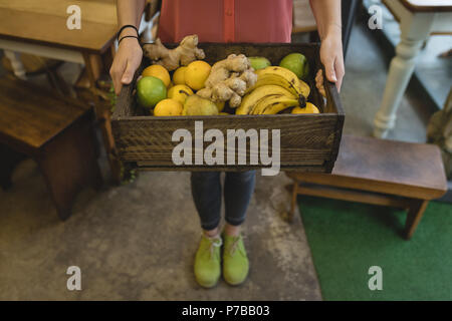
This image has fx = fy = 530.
If I'm looking through this camera, how far away is the wooden crate? Close to 3.5 ft.
How far do you reckon the wooden crate at (294, 127) is from the ginger root at (174, 54)? It comes to 1.1 ft.
Compute the depth of the banana at (260, 95) in camera coordinates. It's 3.8 ft away.
depth of the banana bunch Depth: 3.8 ft.
